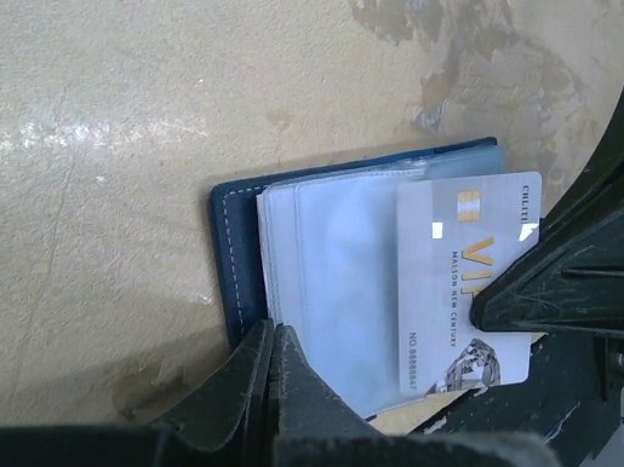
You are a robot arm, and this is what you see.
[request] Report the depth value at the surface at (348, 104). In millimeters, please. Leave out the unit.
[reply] 179
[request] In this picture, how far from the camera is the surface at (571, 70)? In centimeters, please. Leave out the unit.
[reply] 31.2
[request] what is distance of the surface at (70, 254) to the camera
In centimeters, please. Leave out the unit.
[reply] 11.6
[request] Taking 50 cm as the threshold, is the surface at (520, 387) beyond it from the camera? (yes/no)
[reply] no
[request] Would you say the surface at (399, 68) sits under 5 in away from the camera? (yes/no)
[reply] no
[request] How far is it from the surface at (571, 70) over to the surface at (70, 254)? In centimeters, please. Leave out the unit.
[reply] 32.1
